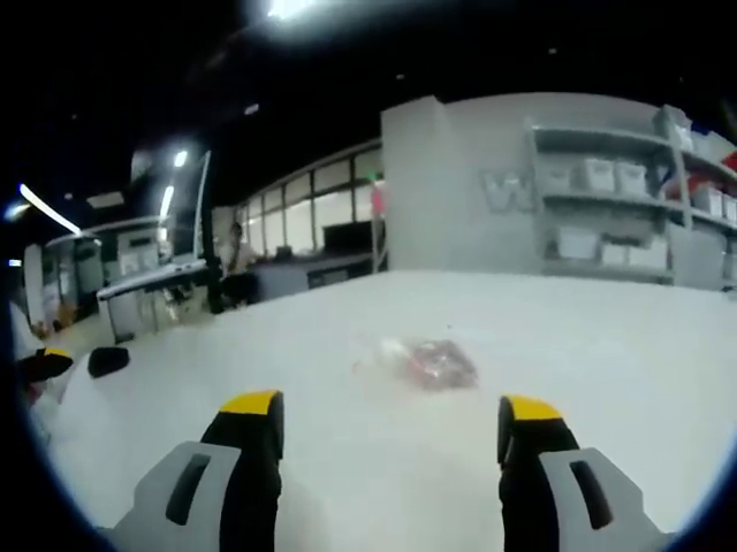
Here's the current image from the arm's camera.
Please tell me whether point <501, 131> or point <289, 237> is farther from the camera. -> point <289, 237>
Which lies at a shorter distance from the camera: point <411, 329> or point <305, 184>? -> point <411, 329>
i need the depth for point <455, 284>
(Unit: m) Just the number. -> 0.73
